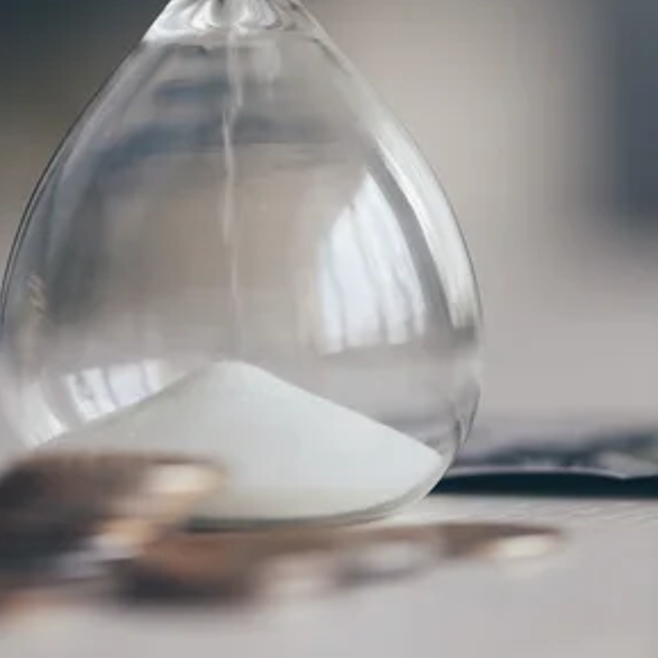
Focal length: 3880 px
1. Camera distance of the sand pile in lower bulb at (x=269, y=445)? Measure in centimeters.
Looks like 41.2 cm.
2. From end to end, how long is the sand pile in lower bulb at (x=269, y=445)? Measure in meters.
My estimate is 0.040 m.
